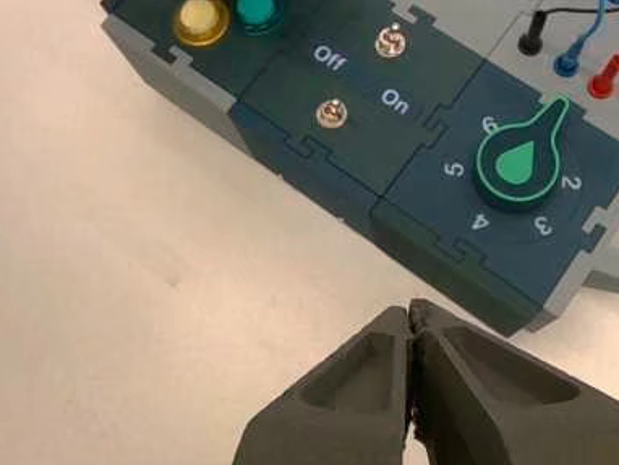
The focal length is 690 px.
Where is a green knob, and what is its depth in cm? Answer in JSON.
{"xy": [519, 149], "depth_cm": 34.9}
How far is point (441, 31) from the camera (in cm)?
39.4
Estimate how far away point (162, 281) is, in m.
0.45
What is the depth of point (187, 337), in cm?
44.0
